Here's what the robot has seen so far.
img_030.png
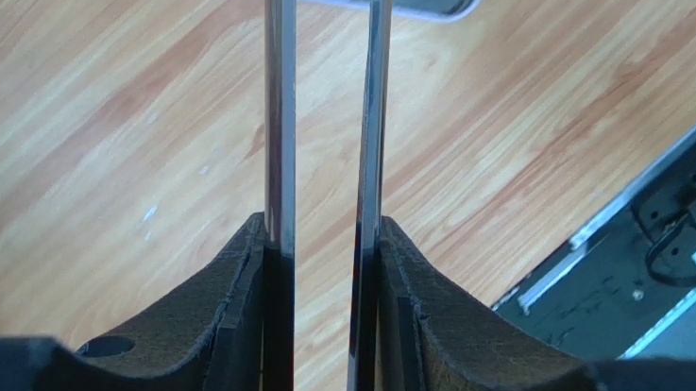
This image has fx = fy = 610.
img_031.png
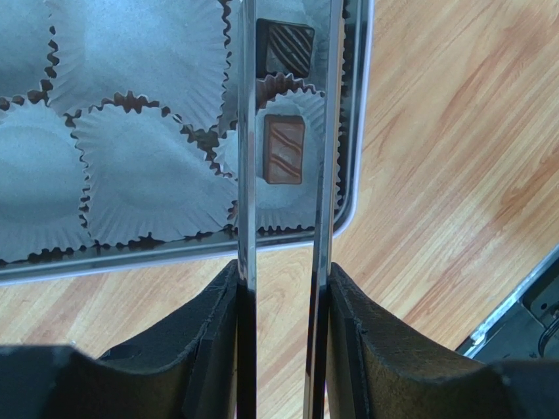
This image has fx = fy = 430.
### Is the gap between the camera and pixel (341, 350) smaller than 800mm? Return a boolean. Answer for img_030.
True

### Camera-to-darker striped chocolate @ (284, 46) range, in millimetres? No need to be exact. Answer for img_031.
Somewhere near 199mm.

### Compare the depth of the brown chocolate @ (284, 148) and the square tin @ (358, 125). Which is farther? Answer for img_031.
The brown chocolate is further.

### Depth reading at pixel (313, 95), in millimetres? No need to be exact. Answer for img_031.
205mm, roughly.

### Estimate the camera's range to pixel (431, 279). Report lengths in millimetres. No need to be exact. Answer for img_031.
The camera is 308mm from pixel (431, 279).

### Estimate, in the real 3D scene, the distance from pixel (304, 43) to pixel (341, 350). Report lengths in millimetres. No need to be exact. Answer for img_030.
roughly 203mm

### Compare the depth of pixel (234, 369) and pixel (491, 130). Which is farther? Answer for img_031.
The farther one is pixel (491, 130).

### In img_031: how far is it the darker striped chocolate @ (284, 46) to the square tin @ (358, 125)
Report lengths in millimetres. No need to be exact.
Around 51mm, point to point.

